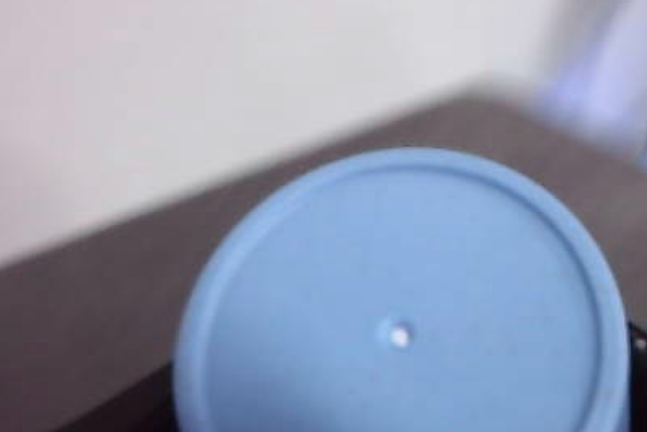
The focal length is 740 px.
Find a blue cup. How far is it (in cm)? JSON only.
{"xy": [401, 354], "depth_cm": 9.0}
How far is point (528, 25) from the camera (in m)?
1.18
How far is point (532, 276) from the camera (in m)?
0.10
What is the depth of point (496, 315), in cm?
9.2
